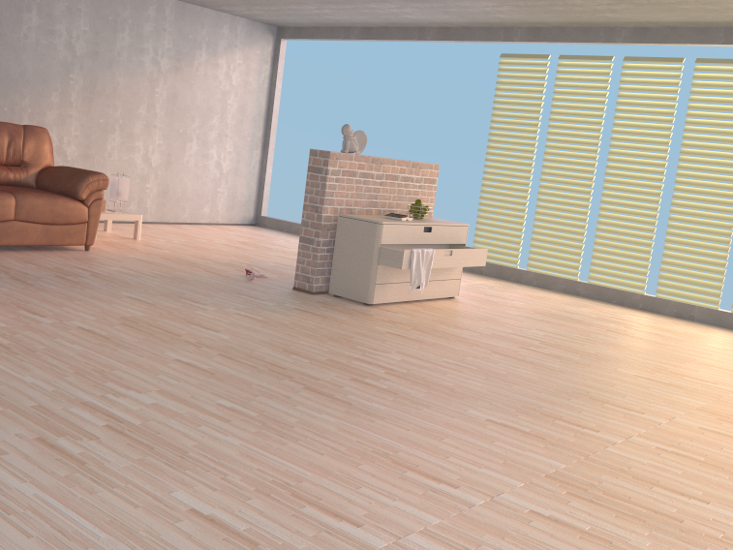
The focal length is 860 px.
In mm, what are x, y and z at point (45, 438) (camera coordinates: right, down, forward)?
(-1078, 548, 2862)

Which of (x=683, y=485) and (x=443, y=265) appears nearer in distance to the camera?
(x=683, y=485)

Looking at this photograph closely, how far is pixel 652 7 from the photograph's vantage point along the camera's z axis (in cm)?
674

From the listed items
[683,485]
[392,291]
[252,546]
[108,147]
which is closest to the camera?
[252,546]

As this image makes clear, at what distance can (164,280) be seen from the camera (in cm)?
611

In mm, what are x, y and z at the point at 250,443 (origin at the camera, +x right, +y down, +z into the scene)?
(-418, 602, 3084)

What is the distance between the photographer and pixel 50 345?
4012 mm

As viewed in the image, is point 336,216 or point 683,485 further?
point 336,216

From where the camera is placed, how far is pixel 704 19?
275 inches

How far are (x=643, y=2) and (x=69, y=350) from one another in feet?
16.4

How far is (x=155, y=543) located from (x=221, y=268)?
483 cm

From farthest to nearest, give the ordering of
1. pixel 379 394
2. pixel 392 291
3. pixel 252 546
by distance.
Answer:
pixel 392 291 → pixel 379 394 → pixel 252 546

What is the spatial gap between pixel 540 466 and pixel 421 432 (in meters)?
0.49

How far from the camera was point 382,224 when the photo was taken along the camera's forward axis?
608 cm

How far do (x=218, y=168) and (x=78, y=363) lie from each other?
6.60 metres

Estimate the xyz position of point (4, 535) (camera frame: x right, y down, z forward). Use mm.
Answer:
(-925, 666, 2176)

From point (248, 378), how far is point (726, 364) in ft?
11.2

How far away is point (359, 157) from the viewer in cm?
644

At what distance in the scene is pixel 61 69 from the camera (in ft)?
27.3

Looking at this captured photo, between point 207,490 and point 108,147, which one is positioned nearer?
point 207,490

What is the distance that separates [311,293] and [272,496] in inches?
146

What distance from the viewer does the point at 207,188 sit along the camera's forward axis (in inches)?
397

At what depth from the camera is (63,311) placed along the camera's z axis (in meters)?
4.73
